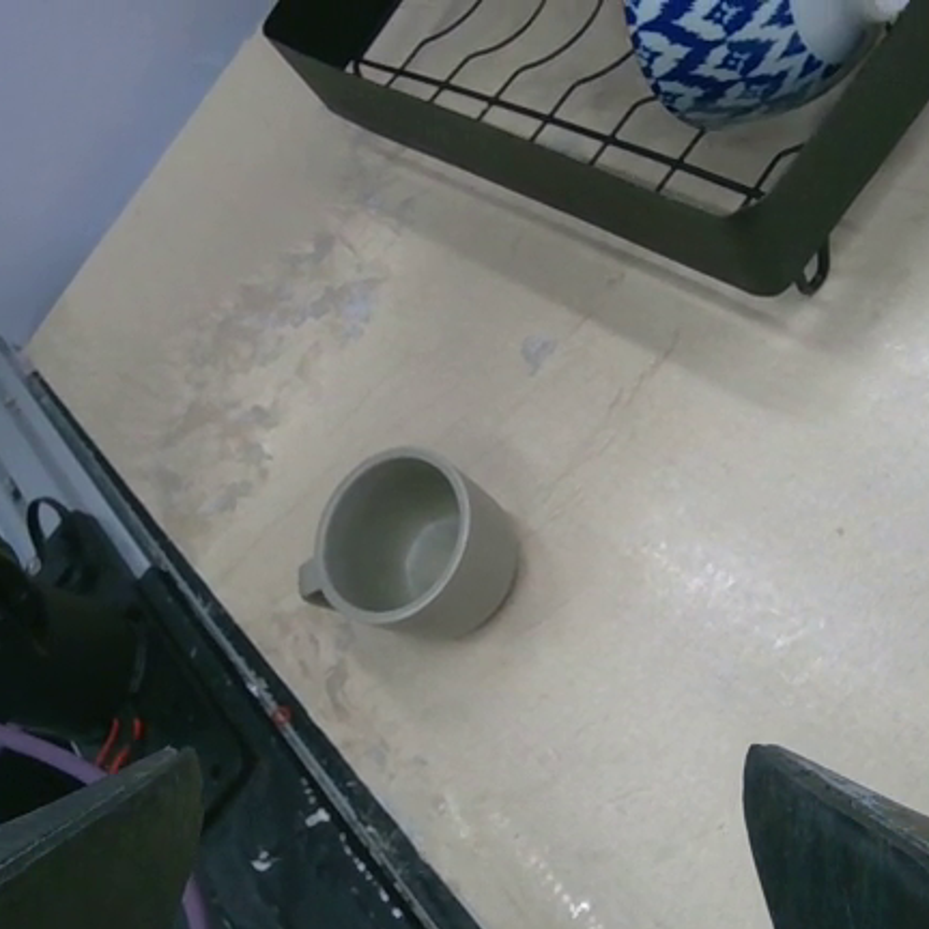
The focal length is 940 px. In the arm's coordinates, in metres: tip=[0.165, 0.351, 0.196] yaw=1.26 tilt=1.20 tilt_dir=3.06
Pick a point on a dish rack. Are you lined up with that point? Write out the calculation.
Dish rack: at (497, 84)
Going straight down, the gripper lands at: (762, 839)
Offset right in the image ~ -0.076 m
Offset up in the image ~ 0.344 m
Image right, in the arm's axes = (cos(yaw), sin(yaw)) = (cos(1.26), sin(1.26)) = (0.306, 0.952)
Image up, in the arm's axes = (-sin(yaw), cos(yaw)) = (-0.952, 0.306)
Move = offset right * image right + offset up * image up = -0.076 * (0.306, 0.952) + 0.344 * (-0.952, 0.306) = (-0.351, 0.033) m
New position = tip + move = (0.165, 0.351) + (-0.351, 0.033) = (-0.186, 0.384) m
Distance to move = sqrt((-0.351)**2 + 0.033**2) = 0.353 m
Lined up (within 0.02 m)? 0.353 >= 0.02, so no
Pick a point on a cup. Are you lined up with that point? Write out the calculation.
Cup: at (407, 568)
Going straight down, the gripper lands at: (762, 839)
Offset right in the image ~ -0.126 m
Offset up in the image ~ 0.110 m
Image right, in the arm's axes = (cos(yaw), sin(yaw)) = (cos(1.26), sin(1.26)) = (0.306, 0.952)
Image up, in the arm's axes = (-sin(yaw), cos(yaw)) = (-0.952, 0.306)
Move = offset right * image right + offset up * image up = -0.126 * (0.306, 0.952) + 0.110 * (-0.952, 0.306) = (-0.143, -0.086) m
New position = tip + move = (0.165, 0.351) + (-0.143, -0.086) = (0.022, 0.265) m
Distance to move = sqrt((-0.143)**2 + (-0.086)**2) = 0.167 m
Lined up (within 0.02 m)? 0.167 >= 0.02, so no
